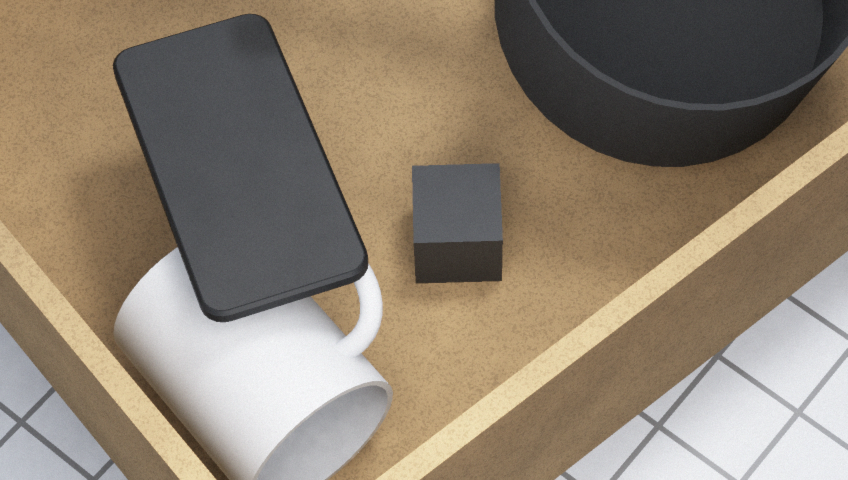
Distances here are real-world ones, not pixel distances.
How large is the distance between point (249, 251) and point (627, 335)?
168 mm

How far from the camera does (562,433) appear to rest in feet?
3.403

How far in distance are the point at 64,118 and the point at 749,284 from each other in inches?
13.97

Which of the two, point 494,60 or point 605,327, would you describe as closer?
point 605,327

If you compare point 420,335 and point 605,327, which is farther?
point 420,335

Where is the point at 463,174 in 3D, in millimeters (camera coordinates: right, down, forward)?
(19, -31, 1106)

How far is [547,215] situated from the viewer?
1.142 metres

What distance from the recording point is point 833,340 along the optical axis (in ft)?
3.644

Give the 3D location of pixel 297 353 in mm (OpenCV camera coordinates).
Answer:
(-55, 49, 1021)

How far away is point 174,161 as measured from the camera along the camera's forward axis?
3.442ft

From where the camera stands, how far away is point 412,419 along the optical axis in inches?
43.01

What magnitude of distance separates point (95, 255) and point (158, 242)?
0.102ft

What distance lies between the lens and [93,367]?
0.979m

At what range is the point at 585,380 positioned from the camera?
1.005m

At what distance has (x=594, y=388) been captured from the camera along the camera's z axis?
1.021 m

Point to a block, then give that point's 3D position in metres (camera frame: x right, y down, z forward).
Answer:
(457, 223), at (0.016, -0.008, 1.094)

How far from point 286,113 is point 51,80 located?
0.578 ft

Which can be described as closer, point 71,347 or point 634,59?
point 71,347
